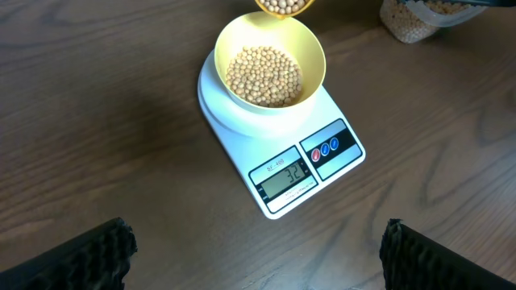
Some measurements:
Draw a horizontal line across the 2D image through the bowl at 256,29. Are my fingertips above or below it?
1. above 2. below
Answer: 2.
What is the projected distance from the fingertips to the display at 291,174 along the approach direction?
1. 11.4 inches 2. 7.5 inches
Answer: 2.
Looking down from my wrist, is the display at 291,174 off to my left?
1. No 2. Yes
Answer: 1.
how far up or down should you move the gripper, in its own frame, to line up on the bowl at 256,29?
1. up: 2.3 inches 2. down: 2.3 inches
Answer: 1.
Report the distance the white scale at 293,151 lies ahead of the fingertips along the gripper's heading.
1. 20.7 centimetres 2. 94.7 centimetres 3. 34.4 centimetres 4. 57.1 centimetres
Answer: 1.
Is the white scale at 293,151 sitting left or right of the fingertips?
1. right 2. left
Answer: 1.
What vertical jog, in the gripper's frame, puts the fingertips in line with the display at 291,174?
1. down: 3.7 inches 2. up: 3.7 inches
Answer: 1.
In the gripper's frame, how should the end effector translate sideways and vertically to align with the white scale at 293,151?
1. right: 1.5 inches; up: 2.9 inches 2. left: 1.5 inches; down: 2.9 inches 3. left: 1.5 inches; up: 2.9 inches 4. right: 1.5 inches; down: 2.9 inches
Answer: 4.
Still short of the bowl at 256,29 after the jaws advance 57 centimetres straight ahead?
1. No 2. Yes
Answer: 1.
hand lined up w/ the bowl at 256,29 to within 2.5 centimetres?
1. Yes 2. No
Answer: 2.
